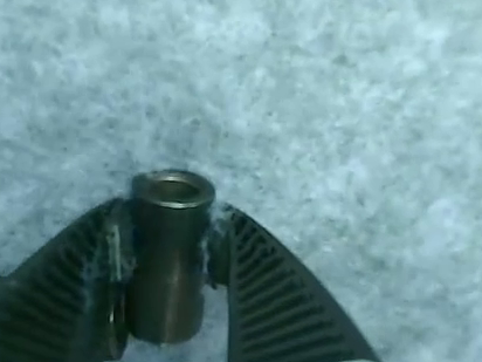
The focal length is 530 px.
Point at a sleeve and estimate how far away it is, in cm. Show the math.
Location: (170, 261)
Endpoints: (167, 343), (174, 170)
Size in pixels = sqrt((174 - 167)**2 + (343 - 170)**2) = 173 px
Actual size ~ 3.6 cm
Depth = focal length * actual size / size in pixels = 530 * 3.6 / 173 = 11.0 cm
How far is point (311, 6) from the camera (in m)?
0.106
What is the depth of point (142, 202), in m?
0.105
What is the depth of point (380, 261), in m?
0.122
